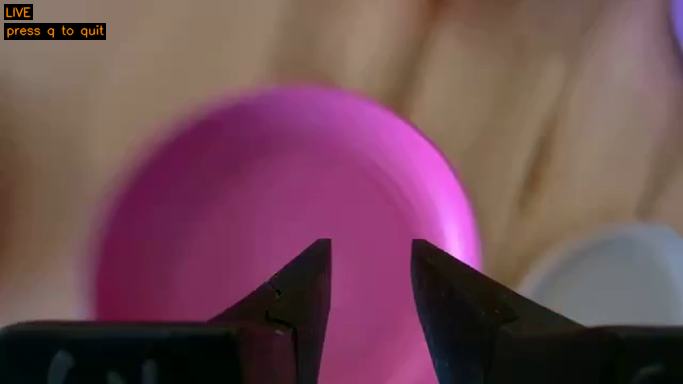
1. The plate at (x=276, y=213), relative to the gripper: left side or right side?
left
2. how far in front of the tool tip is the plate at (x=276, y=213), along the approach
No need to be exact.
roughly 8 cm
